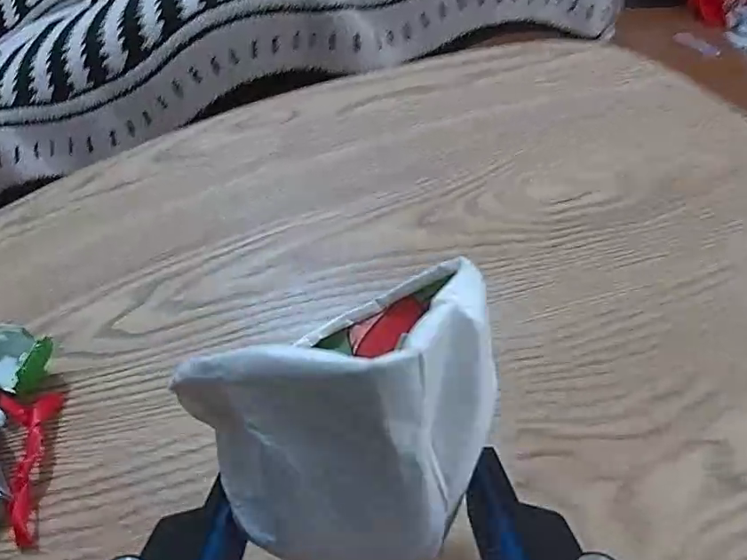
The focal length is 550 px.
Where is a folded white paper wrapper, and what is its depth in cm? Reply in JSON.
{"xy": [360, 445], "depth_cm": 8.9}
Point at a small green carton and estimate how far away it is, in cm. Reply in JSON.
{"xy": [9, 360], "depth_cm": 25.8}
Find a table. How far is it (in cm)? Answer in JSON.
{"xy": [671, 329], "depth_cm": 21.9}
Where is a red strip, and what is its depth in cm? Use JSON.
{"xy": [31, 462], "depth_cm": 22.3}
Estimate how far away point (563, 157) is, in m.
0.307
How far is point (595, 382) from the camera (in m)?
0.211
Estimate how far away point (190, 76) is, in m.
0.710
